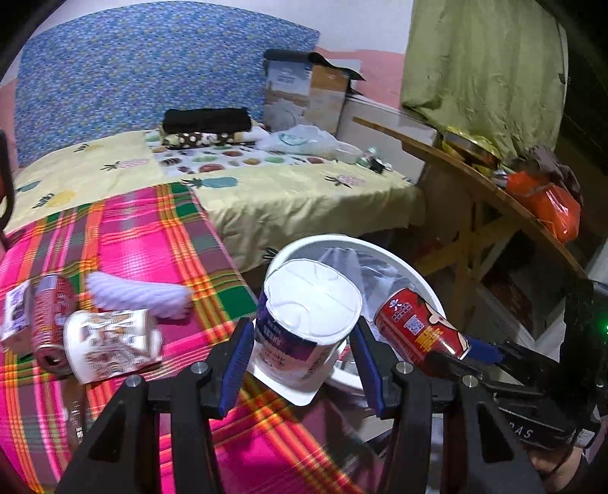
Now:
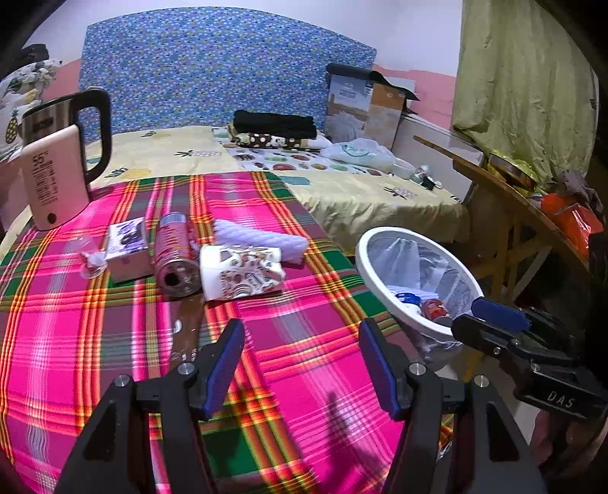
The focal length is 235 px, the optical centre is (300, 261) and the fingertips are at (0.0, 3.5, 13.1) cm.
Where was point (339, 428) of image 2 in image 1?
out of view
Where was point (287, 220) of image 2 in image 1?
[182, 249]
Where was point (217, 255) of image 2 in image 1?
[78, 333]
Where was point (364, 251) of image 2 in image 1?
[284, 269]
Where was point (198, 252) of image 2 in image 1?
[64, 329]
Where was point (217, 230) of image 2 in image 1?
[90, 288]
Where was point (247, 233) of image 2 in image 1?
[119, 289]
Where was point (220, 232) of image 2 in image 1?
[94, 290]
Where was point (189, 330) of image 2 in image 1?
[72, 418]
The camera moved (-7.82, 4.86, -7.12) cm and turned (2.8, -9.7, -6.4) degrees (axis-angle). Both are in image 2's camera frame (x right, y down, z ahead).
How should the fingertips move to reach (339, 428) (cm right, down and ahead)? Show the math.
Match in image 1: out of view, so can't triangulate
Depth ≈ 14.3 cm
Right of the camera ≈ 3.0 cm
Down from the camera ≈ 12.6 cm
Offset = (right, down, depth) - fingertips = (3.0, 12.6, 14.3) - (0.0, 3.5, 13.1) = (3.0, 9.1, 1.2) cm
Would the fingertips close on that exact spot? no
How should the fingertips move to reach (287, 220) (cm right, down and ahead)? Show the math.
Match in image 1: (182, 249)
Lens distortion: too large to triangulate
Depth ≈ 35.9 cm
Right of the camera ≈ -2.0 cm
Down from the camera ≈ -6.5 cm
Offset = (right, down, depth) - fingertips = (-2.0, -6.5, 35.9) - (0.0, 3.5, 13.1) = (-2.0, -10.0, 22.8) cm
Would the fingertips close on that exact spot? no
